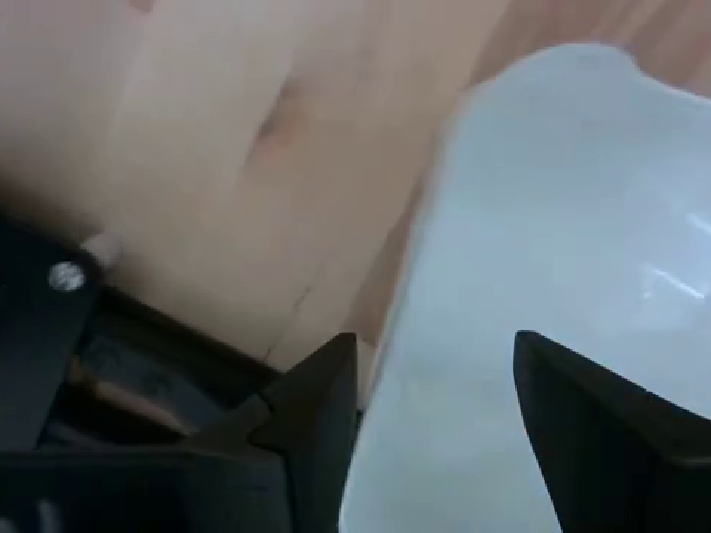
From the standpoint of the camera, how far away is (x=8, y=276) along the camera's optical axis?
0.579ft

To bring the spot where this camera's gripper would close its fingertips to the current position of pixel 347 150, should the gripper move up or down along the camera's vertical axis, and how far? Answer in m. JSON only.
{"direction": "up", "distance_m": 0.064}

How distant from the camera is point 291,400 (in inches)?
2.85

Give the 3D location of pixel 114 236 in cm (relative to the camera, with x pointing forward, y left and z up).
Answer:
(20.2, 9.7, 1.2)

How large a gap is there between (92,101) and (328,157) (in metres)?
0.09

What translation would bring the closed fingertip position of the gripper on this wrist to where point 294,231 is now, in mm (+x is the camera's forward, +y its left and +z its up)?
(85, 42, 34)

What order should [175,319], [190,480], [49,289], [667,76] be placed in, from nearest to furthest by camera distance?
1. [190,480]
2. [667,76]
3. [49,289]
4. [175,319]

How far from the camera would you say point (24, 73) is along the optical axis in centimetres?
17.2

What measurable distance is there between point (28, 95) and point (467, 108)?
0.504ft

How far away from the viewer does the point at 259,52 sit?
16.5 centimetres

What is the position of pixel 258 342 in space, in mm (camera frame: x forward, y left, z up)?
(221, 43, -35)

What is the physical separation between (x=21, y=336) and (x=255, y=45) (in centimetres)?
13.7

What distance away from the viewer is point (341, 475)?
8.9 centimetres

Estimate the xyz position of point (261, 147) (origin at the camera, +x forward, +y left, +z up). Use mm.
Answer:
(183, 35, 45)

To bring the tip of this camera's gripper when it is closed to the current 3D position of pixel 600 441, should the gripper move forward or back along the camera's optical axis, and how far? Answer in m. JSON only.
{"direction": "back", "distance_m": 0.041}

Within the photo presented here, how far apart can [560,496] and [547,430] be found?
11 mm

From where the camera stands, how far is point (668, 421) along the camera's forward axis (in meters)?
0.06

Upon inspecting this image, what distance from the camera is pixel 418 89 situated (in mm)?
165

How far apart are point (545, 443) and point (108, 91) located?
0.584 ft

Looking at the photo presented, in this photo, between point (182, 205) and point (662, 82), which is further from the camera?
point (182, 205)

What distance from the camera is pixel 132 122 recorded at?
0.18 m

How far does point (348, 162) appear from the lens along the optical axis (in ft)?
0.59

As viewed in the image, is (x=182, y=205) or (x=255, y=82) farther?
(x=182, y=205)

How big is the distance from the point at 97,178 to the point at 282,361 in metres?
0.11

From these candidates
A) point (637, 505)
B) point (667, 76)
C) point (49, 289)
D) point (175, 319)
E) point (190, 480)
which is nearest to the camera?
point (190, 480)

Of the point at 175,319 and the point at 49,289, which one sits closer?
the point at 49,289

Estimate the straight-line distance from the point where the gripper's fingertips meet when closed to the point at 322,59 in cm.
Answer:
11.1
